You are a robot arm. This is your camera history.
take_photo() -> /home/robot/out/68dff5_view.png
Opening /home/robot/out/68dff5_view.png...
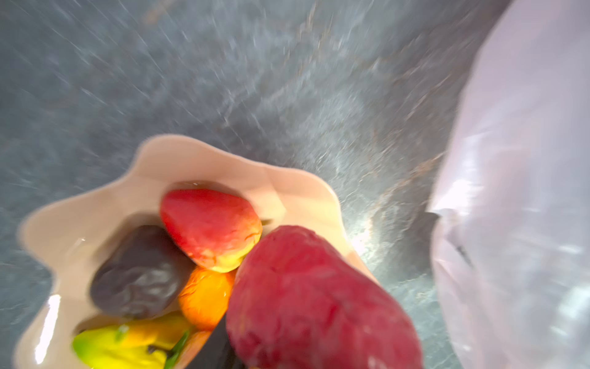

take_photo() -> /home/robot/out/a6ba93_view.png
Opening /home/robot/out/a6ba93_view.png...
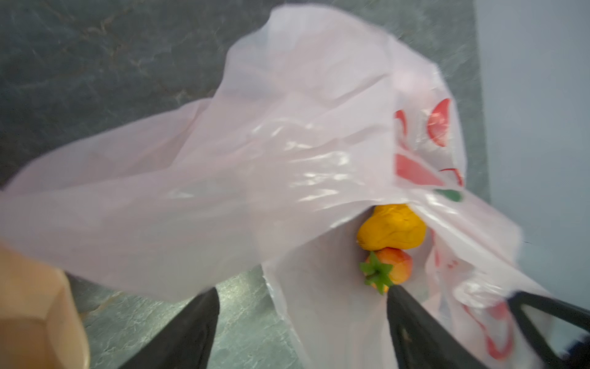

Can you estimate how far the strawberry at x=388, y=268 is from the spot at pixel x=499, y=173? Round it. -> Approximately 39 centimeters.
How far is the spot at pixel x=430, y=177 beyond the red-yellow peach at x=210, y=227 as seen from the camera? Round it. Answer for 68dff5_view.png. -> Approximately 7 centimeters.
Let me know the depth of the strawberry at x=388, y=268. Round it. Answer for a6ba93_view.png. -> Approximately 25 centimeters.
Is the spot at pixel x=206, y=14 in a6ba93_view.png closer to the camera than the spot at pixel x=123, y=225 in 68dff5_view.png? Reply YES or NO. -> NO.
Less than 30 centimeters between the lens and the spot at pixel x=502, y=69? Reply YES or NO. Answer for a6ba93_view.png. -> NO.
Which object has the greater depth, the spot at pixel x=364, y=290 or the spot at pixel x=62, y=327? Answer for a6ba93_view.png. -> The spot at pixel x=364, y=290.
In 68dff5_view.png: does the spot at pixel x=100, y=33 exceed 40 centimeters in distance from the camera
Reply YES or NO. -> NO.
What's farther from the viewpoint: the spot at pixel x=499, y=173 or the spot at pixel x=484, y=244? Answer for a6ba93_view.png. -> The spot at pixel x=499, y=173.
